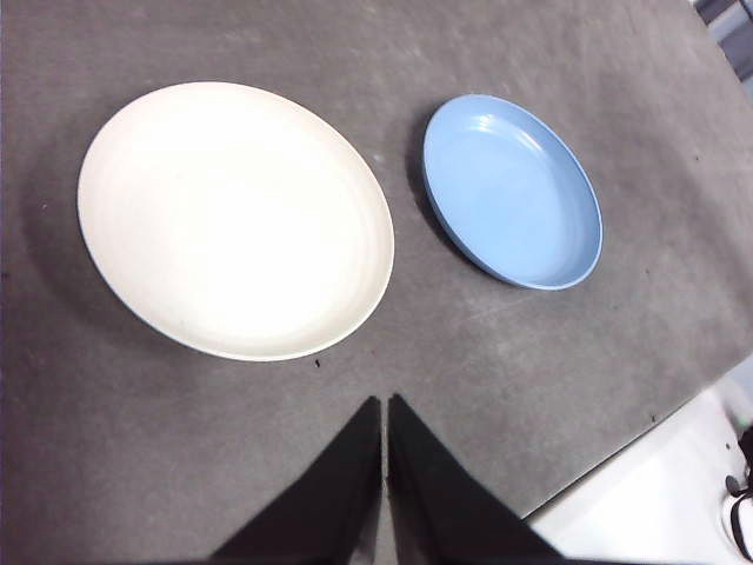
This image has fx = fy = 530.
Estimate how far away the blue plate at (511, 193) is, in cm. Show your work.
Physical size ≈ 19.9 cm
Edge pixels: (433, 116), (589, 272)
Apparent size = sqrt((589 - 433)^2 + (272 - 116)^2) = 221 px
Depth = focal length * physical size / apparent size = 530 * 19.9 / 221 = 47.7 cm
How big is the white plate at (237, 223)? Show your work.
Physical size ≈ 20.0 cm
Edge pixels: (89, 148), (382, 295)
Apparent size = sqrt((382 - 89)^2 + (295 - 148)^2) = 328 px
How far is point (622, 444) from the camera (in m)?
0.457
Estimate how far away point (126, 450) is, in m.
0.285
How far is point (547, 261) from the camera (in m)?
0.493
